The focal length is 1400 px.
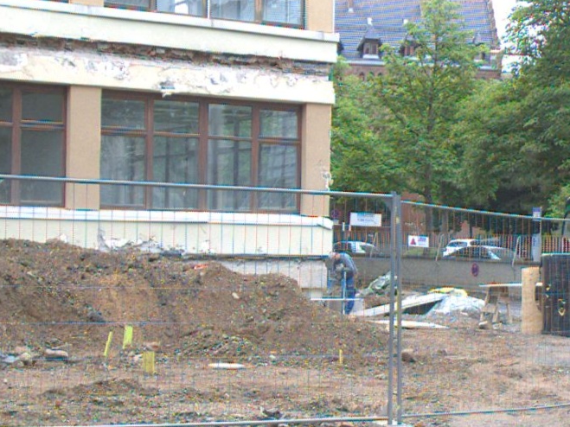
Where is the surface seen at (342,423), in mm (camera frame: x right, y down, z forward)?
(506, 1773, 12377)

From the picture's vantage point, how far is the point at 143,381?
15.2 metres

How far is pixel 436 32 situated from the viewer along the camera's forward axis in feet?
173

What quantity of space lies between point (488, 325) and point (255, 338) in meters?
8.44

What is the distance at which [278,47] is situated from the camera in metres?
33.2

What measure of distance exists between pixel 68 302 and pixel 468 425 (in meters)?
8.58

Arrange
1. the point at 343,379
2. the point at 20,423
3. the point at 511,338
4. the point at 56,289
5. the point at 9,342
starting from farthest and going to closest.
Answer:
the point at 511,338, the point at 56,289, the point at 9,342, the point at 343,379, the point at 20,423

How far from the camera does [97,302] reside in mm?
20035

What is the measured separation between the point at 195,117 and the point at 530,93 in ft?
37.2

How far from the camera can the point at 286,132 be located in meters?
35.5

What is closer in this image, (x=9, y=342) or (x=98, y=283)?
(x=9, y=342)

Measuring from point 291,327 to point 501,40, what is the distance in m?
27.7

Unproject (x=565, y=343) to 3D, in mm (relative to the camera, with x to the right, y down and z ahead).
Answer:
(4792, 2118, 23537)

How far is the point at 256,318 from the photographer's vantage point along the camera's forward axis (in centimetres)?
2076

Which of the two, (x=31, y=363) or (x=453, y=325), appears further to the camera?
(x=453, y=325)

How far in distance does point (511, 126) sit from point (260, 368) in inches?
1069

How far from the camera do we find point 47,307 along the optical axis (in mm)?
19857

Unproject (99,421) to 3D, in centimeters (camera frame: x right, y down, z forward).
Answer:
(-163, 175, 1247)

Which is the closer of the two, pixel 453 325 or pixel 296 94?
pixel 453 325

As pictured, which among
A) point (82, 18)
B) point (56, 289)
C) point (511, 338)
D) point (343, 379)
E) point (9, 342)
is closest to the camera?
point (343, 379)

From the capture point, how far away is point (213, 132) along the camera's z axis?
128 feet

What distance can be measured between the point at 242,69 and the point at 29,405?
2042 cm

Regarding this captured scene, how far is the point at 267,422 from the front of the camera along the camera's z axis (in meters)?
11.4
